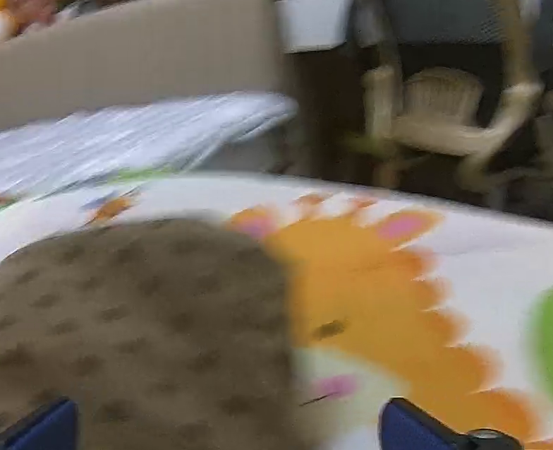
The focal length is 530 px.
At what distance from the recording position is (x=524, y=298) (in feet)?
1.01

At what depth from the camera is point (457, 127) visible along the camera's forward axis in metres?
1.08

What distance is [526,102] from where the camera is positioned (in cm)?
93.6

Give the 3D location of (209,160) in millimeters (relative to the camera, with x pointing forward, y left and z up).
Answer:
(961, 121, 120)

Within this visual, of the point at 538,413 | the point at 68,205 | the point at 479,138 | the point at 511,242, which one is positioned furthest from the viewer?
the point at 479,138

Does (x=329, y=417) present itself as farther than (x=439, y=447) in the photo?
Yes

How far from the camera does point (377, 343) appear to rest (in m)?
0.29

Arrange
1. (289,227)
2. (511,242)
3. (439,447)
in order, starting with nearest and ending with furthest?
(439,447) < (511,242) < (289,227)

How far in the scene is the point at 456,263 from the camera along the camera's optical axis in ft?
1.18

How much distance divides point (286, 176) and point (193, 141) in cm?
52.7

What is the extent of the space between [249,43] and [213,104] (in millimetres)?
229

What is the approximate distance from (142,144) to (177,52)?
1.947ft

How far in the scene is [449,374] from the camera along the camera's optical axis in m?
0.26

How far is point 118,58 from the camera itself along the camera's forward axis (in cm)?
148.7

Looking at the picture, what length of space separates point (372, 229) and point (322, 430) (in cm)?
21.0

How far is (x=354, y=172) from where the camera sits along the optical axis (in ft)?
5.76

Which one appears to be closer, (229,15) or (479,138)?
(479,138)

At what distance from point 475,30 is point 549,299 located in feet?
3.63

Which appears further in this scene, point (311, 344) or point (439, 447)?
point (311, 344)

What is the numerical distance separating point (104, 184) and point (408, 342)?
0.46 m

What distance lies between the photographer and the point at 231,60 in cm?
139.1

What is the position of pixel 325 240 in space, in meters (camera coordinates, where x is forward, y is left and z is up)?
(0.414, -0.038, -0.012)

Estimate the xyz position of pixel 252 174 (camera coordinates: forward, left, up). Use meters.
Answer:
(1.208, 0.053, 0.117)
